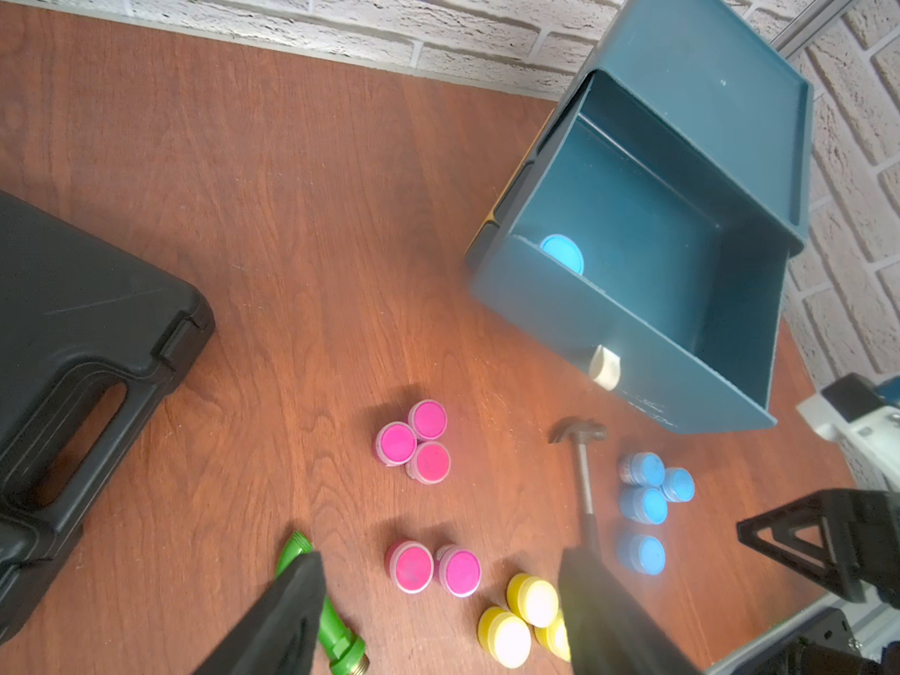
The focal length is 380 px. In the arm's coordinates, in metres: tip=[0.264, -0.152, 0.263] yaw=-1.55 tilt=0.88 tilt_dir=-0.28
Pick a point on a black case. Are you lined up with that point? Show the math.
Black case: pixel (46, 317)
Spot straight below the gripper: (344, 518)
Gap right in the image ~ -0.200 m
Gap up in the image ~ 0.115 m
Image right, in the arm's axes = (cos(yaw), sin(yaw)) = (cos(-1.55), sin(-1.55)) = (0.021, -1.000)
Image up, in the arm's axes = (-sin(yaw), cos(yaw)) = (1.000, 0.021)
Move = gap right * image right + gap up * image up = -0.200 * (0.021, -1.000) + 0.115 * (1.000, 0.021) = (0.111, 0.202) m
Target = tip + move = (0.264, -0.152) + (0.111, 0.202) = (0.375, 0.050) m
Distance to move = sqrt(0.111**2 + 0.202**2) = 0.230 m
Lined up (within 0.02 m)? 0.230 >= 0.02, so no
